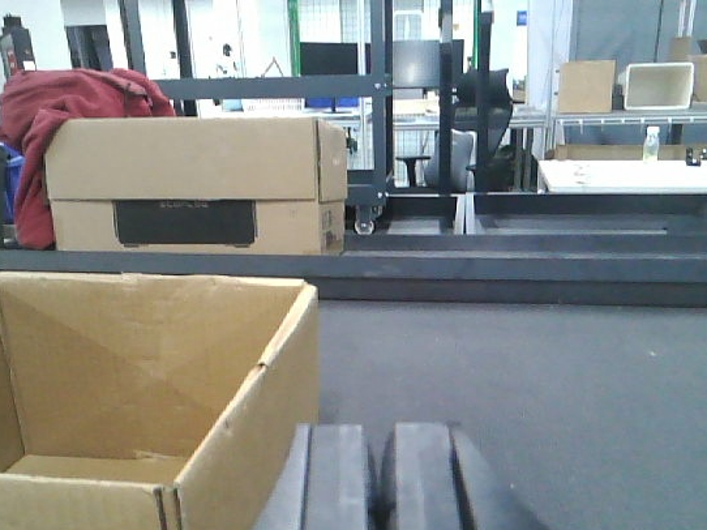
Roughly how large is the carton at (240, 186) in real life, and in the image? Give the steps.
True size ≈ 51.4 cm
Edge pixels: (47, 186), (346, 186)
Apparent size = 346 − 47 = 299 px
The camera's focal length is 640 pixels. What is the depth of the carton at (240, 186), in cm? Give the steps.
Depth = focal length × true size ÷ apparent size = 640 × 51.4 ÷ 299 = 110.0 cm
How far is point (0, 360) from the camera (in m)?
0.63
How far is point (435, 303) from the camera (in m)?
1.06
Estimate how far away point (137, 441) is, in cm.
65.1
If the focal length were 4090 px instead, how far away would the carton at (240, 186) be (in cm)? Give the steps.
Depth = focal length × true size ÷ apparent size = 4090 × 51.4 ÷ 299 = 703.1 cm
